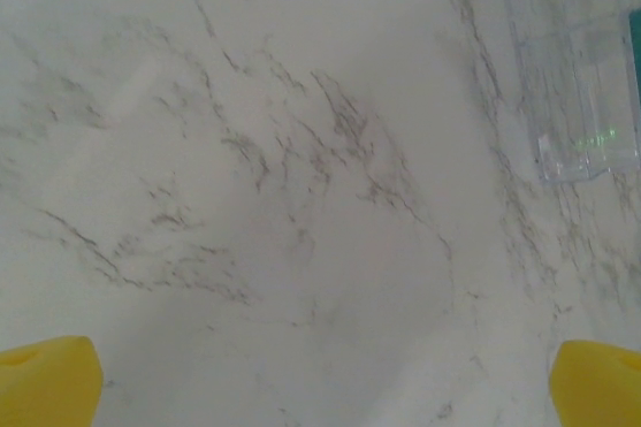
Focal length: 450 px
- If the gripper moves 20 cm in the direction it points, is it still short of the stand at (581, 98), or not? Return a boolean.
- True
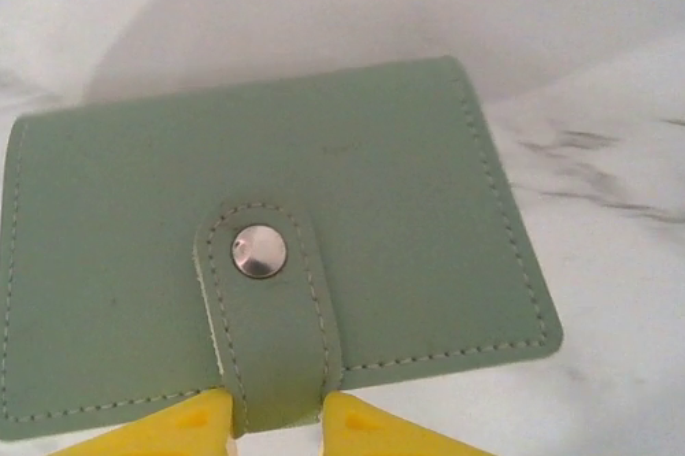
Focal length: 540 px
- If the gripper moves 4.7 cm in the direction it points, is it still short of the wallet, or not? Return a boolean.
- False
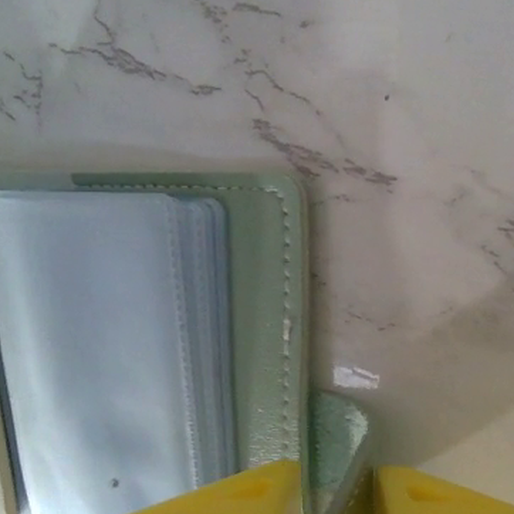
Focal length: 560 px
- If the gripper moves 4.2 cm in the direction it points, is it still short of the open card holder at (261, 314), or not? Return a boolean.
- False
